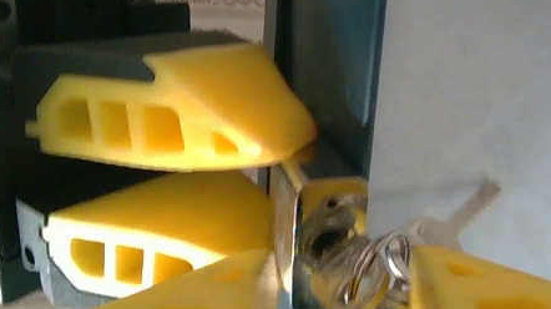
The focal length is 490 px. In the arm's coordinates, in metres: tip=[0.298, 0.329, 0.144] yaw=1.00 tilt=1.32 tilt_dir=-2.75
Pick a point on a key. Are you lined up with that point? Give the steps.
Key: at (378, 303)
Spot straight below the gripper: (343, 269)
Offset right in the image ≈ 0.002 m
Offset up in the image ≈ -0.006 m
Image right, in the arm's axes = (cos(yaw), sin(yaw)) = (cos(1.00), sin(1.00)) = (0.540, 0.841)
Image up, in the arm's axes = (-sin(yaw), cos(yaw)) = (-0.841, 0.540)
Move = offset right × image right + offset up × image up = 0.002 × (0.540, 0.841) + (-0.006) × (-0.841, 0.540) = (0.006, -0.002) m
Goal = tip + move = (0.298, 0.329) + (0.006, -0.002) = (0.304, 0.327) m
Length of the move = √(0.006² + (-0.002)²) = 0.006 m
Lined up (within 0.02 m)? 0.006 < 0.02, so yes
